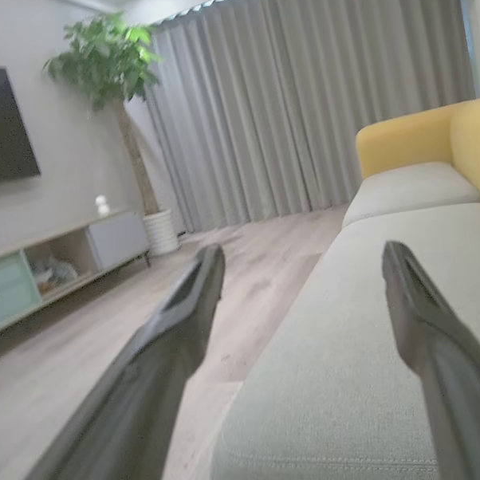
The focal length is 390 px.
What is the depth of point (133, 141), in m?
3.262
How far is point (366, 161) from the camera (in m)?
2.722
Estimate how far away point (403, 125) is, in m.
2.552
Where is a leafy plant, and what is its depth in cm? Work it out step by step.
Location: (104, 66)
Endpoints: (65, 27), (146, 87)
Span in pixels = √((146 − 65)² + (87 − 27)²) = 101 px
True span ≈ 74.9 cm
Distance from the camera = focal length × true span ÷ span in pixels = 390 × 74.9 ÷ 101 = 289.2 cm
